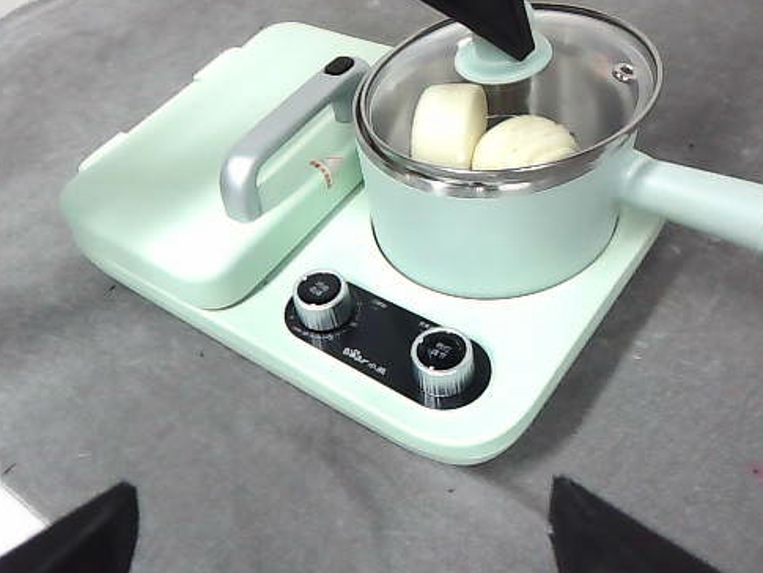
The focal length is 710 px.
Based on the wrist camera, what up or down move of the end effector aligns it with the straight side handle?
Answer:
up 0.2 in
How far do I shift left or right to line up with the smooth bun at (449,123)?
Answer:
right 2.4 in
To reach the ribbed bun at (527,142), how far do I go left or right, up or down, forward or back?
Answer:
right 4.0 in / up 1.1 in / forward 11.7 in
In this wrist-cam shot, is the straight side handle on the left or the right side of the fingers?
Answer:
right
How far forward must the end effector still travel before its fingertips draw even with the smooth bun at (449,123)?
Answer:
12.8 in
How far is it, along the gripper's heading, from the fingertips to the straight side handle?
Answer:
9.8 in
wrist cam says up or down from the tool axis for the smooth bun at (449,123)?
Answer:
up
